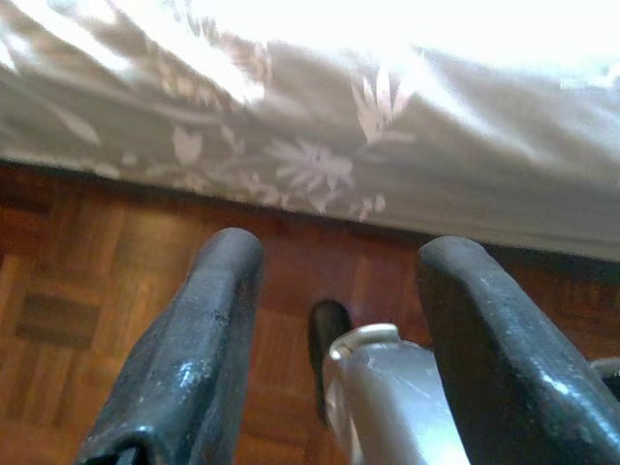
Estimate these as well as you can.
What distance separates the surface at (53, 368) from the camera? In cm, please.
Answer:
around 64.6cm
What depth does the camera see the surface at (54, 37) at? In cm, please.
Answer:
around 25.4cm
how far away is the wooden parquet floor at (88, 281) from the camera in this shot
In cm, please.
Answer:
around 66.1cm
